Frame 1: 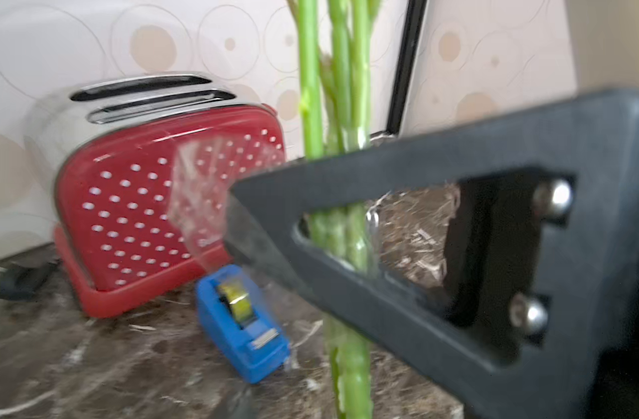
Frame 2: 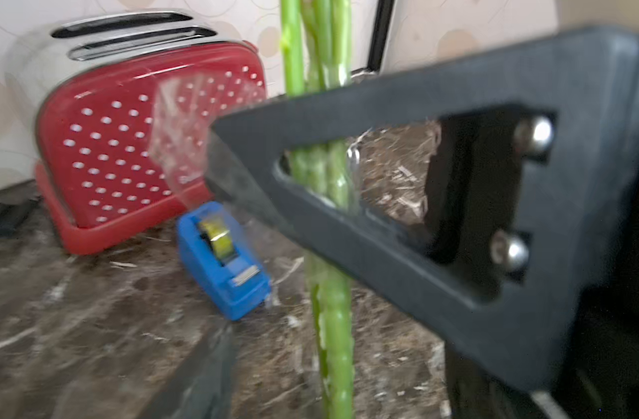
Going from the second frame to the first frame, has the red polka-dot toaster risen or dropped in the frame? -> dropped
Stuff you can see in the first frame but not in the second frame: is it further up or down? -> up
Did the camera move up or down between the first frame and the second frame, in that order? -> down
